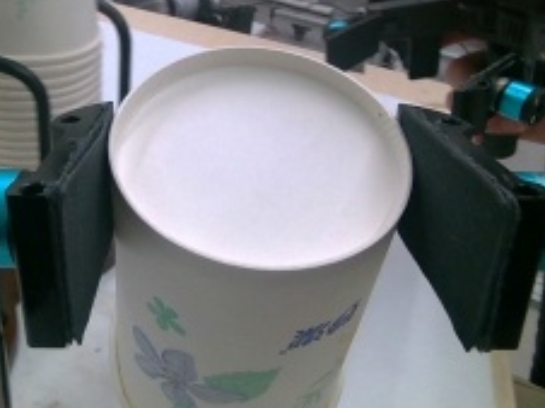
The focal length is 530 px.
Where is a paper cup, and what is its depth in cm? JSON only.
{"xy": [259, 153], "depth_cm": 9.7}
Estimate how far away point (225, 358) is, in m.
0.092
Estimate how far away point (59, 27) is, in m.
0.231
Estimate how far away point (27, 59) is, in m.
0.228
